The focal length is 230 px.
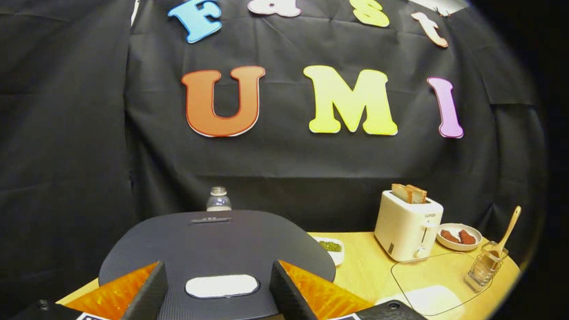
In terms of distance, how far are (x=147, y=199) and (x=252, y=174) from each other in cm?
43.4

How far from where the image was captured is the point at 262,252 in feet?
0.593

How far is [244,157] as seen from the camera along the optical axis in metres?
0.717

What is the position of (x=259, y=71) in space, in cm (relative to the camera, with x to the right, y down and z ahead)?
(-6.9, -35.5, 72.1)

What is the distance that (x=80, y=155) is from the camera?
50.1cm

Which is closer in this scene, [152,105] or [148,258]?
[148,258]

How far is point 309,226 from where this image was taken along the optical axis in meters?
0.738

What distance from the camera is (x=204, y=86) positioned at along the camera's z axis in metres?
0.714

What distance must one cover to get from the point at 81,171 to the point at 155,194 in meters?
0.306

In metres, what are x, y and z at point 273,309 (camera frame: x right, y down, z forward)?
(0.000, 0.105, 0.109)

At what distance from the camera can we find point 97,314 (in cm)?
4.7

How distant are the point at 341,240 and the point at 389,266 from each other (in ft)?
0.630

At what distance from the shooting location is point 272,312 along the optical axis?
0.105 meters

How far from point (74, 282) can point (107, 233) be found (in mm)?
278

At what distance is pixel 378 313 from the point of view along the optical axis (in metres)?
0.069

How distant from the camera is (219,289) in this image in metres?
0.121

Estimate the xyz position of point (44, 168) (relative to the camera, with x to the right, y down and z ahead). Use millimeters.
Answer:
(-719, 3, 369)

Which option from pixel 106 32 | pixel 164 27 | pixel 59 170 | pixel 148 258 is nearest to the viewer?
pixel 148 258

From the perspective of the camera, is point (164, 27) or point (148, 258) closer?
point (148, 258)

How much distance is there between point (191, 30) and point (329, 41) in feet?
1.807

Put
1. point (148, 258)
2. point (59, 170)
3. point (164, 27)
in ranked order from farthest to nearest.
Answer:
point (164, 27) → point (59, 170) → point (148, 258)
